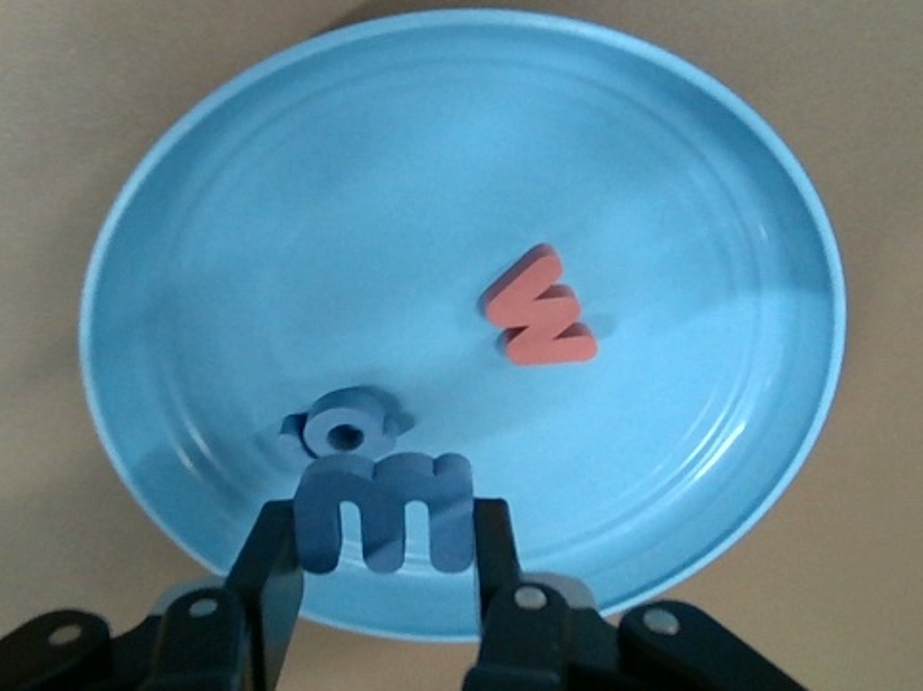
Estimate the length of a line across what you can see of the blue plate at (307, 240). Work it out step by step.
Actual size: about 18.6 cm
Opposite edges: (90, 263), (841, 340)
Apparent size = sqrt((841 - 90)^2 + (340 - 263)^2) = 755 px
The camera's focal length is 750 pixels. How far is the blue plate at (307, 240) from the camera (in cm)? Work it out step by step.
Depth = focal length * actual size / apparent size = 750 * 18.6 / 755 = 18.5 cm
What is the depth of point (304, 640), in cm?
27.7
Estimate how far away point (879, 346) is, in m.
0.22
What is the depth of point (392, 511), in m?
0.14
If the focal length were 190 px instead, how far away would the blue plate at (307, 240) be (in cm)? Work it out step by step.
Depth = focal length * actual size / apparent size = 190 * 18.6 / 755 = 4.7 cm
